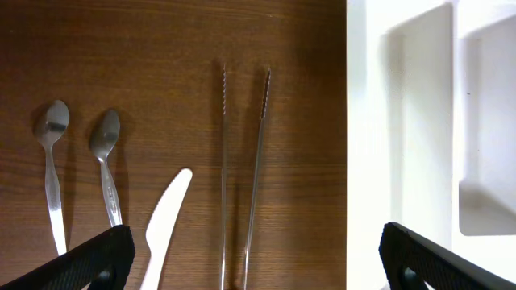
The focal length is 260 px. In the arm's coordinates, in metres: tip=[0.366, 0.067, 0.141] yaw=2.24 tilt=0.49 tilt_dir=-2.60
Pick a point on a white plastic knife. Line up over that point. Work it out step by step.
White plastic knife: pixel (165, 217)
Spot straight below the gripper: (245, 186)
Gap right in the image ≈ -0.073 m
Gap up in the image ≈ -0.029 m
Image right, in the arm's axes = (cos(yaw), sin(yaw)) = (cos(2.24), sin(2.24)) = (-0.620, 0.784)
Image up, in the arm's axes = (-sin(yaw), cos(yaw)) = (-0.784, -0.620)
Move = gap right · image right + gap up · image up = -0.073 · (-0.620, 0.784) + (-0.029) · (-0.784, -0.620) = (0.068, -0.039) m
Goal = tip + move = (0.366, 0.067) + (0.068, -0.039) = (0.434, 0.028) m
Length of the move = √(0.068² + (-0.039)²) = 0.078 m
Lined up before moving (within 0.02 m)? 0.078 ≥ 0.02, so no
